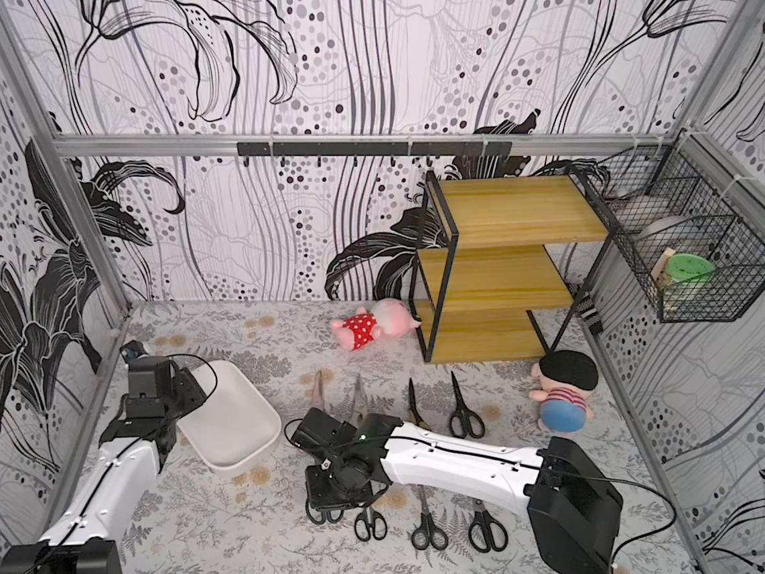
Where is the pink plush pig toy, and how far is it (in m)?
(390, 317), 1.118 m
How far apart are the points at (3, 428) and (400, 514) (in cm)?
71.0
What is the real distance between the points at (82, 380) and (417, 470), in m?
0.858
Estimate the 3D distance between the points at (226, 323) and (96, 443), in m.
0.393
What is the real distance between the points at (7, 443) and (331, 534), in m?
0.586
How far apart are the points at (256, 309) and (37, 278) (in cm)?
48.3
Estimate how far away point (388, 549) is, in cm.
85.5
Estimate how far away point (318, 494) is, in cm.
74.6
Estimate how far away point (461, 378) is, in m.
1.088
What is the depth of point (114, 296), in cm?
121.8
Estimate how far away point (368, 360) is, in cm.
113.3
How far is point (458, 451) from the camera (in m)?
0.543
